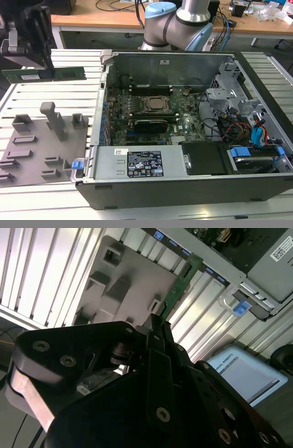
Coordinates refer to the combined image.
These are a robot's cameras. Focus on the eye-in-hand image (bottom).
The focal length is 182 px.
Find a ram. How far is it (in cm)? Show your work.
Pixel: (181, 283)
Edge pixels: (159, 315), (198, 256)
Span in pixels = sqrt((198 - 159)^2 + (315 - 256)^2) = 71 px
Physical span: about 6.0 cm
Depth = focal length * physical span / span in pixels = 182 * 6.0 / 71 = 15.4 cm
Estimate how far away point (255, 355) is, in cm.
48.7
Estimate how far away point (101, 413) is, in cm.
6.3
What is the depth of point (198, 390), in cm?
8.6
